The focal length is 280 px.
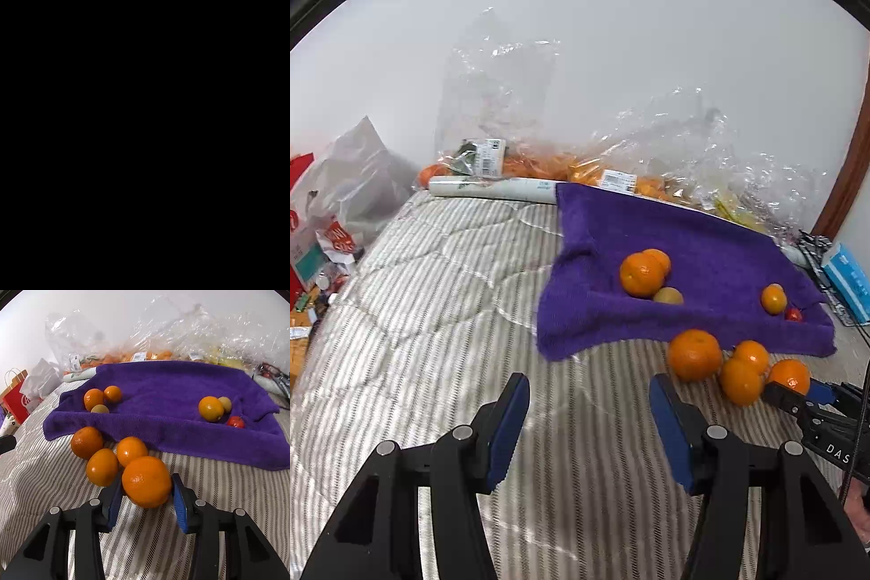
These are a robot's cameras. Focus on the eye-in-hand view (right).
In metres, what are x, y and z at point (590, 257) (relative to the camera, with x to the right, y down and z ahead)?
(0.009, -0.027, 0.231)

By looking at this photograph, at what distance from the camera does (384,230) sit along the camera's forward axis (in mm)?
282

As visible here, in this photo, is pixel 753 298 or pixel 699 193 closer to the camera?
pixel 753 298

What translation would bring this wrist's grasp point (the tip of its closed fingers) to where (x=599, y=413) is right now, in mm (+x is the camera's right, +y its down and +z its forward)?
(8, 38, 42)

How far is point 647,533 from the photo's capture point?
0.109 m

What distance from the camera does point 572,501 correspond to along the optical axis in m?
0.122

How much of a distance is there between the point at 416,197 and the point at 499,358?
0.316m

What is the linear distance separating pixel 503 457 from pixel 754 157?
1.822ft

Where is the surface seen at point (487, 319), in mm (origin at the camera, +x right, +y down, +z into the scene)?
(-75, 23, 213)

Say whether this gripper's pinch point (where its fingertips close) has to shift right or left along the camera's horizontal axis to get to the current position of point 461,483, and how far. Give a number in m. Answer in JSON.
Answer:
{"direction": "left", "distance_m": 0.035}

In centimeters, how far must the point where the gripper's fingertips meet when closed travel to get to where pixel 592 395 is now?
5.9

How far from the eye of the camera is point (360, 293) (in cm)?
20.4

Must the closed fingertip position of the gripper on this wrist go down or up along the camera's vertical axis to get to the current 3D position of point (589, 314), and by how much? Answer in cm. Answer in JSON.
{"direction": "up", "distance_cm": 2.7}

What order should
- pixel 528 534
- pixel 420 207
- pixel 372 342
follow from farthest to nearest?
pixel 420 207 → pixel 372 342 → pixel 528 534

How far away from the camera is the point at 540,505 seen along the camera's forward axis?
0.118 meters

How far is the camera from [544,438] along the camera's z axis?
0.495 ft

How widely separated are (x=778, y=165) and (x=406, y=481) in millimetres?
599

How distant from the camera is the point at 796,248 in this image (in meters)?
0.401

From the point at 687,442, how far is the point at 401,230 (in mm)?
357

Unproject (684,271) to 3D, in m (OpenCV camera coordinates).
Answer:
(0.120, -0.023, 0.302)

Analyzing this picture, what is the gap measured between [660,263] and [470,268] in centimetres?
18.1

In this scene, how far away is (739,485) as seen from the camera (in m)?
0.046

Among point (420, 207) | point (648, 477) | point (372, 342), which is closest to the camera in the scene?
point (648, 477)

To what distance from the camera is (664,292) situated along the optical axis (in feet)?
0.760

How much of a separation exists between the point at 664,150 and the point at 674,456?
46.3 cm

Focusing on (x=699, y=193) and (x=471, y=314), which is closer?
(x=471, y=314)

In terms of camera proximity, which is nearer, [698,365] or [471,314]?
[698,365]
